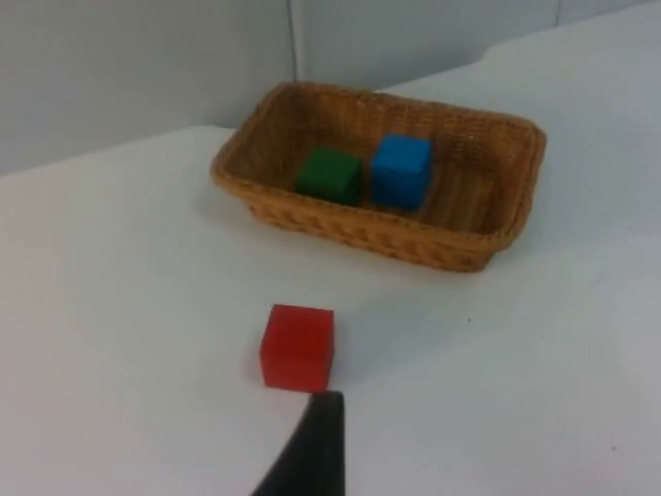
<question>How far apart are the red cube @ 297,346 and the basket @ 360,233 in real space, point to point? Tell me briefly.</question>
<answer>The distance is about 15.1 centimetres.</answer>
<question>How far from the camera would you say the basket @ 360,233 is? Tell me briefly.</question>
<answer>The depth is 58.3 centimetres.</answer>
<question>From the camera's point of view, which is nearer: pixel 468,156 or pixel 106,383? Tell me briefly.</question>
<answer>Looks like pixel 106,383.</answer>
<question>I need to know: is pixel 240,406 nearer the camera than pixel 323,183 is? Reply YES or NO.</question>
<answer>YES.</answer>
<question>What's the difference between how far pixel 21,279 is and how far the red cube @ 297,346 is from the camera? Tell me briefly.</question>
<answer>About 12.2 centimetres.</answer>
<question>Tell me how far into the scene pixel 596,422 sits, measured from the camera. Tell me briefly.</question>
<answer>About 48.0 centimetres.</answer>
